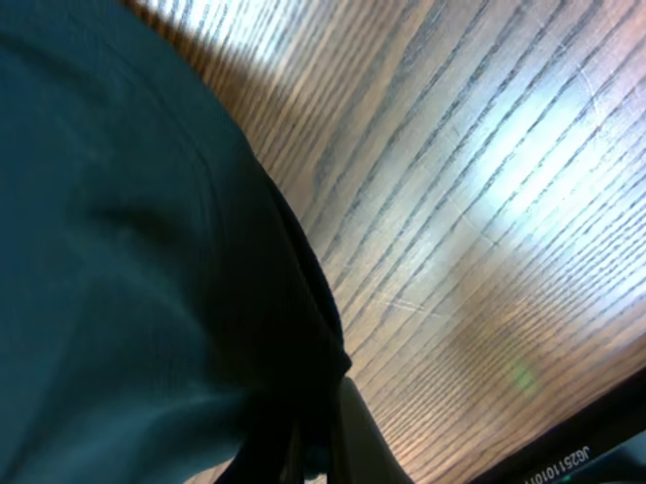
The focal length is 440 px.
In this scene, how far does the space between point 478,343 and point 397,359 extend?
4.1 cm

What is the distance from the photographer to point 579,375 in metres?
0.23

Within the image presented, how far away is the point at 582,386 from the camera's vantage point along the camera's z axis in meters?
0.24

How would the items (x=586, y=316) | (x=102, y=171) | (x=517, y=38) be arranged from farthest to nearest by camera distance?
(x=586, y=316), (x=102, y=171), (x=517, y=38)

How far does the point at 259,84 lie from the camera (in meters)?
0.15

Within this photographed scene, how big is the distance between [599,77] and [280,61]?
0.11 metres

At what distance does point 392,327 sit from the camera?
217 millimetres

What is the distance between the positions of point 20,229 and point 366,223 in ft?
0.48

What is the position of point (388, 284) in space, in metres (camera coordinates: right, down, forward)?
(0.030, 0.019, 0.202)

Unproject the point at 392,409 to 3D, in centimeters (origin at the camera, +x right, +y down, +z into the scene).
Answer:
(4.0, 9.6, 25.1)

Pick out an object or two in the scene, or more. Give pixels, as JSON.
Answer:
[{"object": "cloth", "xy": [89, 269]}]

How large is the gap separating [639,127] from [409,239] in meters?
0.09

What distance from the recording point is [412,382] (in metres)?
0.24

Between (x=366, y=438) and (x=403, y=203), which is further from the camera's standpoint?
(x=403, y=203)

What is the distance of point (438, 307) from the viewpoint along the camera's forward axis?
208mm

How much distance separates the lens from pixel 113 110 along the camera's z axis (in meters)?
0.15

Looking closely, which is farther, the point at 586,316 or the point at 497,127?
the point at 586,316

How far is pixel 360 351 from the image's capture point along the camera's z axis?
0.23 m
